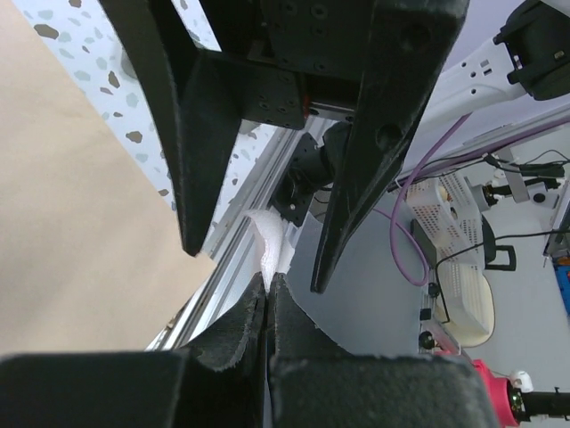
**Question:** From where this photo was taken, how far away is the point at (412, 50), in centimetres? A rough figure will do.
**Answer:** 9cm

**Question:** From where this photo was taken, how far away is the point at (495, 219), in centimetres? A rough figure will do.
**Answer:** 255cm

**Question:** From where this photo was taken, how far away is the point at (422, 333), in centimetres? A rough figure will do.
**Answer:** 80cm

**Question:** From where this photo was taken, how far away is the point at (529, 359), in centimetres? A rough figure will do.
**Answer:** 206cm

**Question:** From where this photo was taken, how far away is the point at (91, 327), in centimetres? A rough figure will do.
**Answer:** 30cm

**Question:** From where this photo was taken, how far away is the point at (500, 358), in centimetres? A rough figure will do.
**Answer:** 214cm

